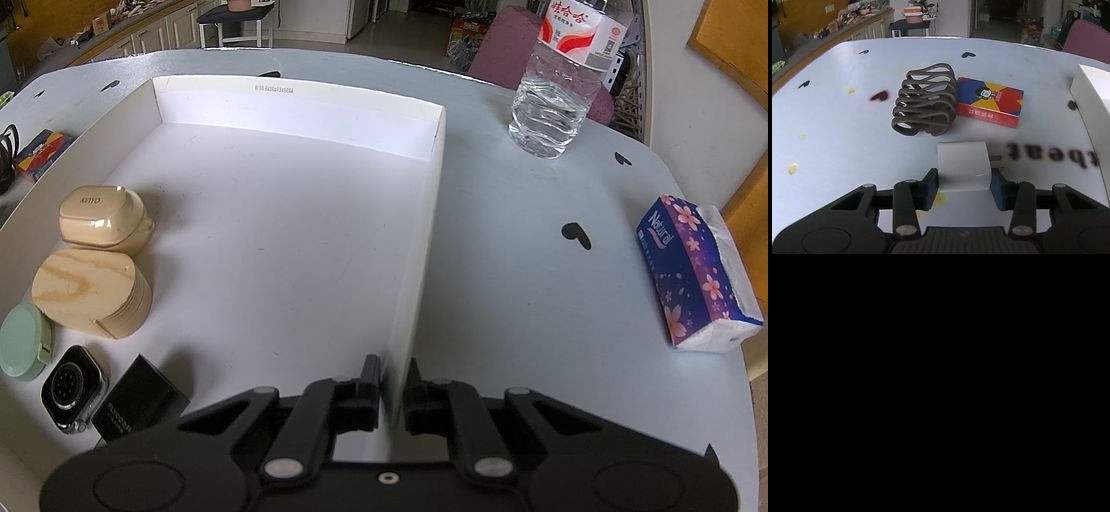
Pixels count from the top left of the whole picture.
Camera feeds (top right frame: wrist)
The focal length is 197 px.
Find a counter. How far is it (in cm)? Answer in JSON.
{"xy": [833, 140], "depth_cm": 19.3}
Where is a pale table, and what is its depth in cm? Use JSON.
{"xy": [833, 124], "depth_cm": 21.2}
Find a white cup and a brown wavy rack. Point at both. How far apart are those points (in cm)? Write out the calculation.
White cup: pixel (962, 167), depth ≈ 13.9 cm
Brown wavy rack: pixel (925, 99), depth ≈ 18.1 cm
Difference across the image ≈ 6.4 cm
Depth difference = 18.1 - 13.9 = 4.2 cm
Total distance = √(difference across the image² + depth difference²) = √(6.4² + 4.2²) = 7.7 cm
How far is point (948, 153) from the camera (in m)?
0.148
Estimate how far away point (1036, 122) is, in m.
0.228
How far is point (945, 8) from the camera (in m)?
2.210
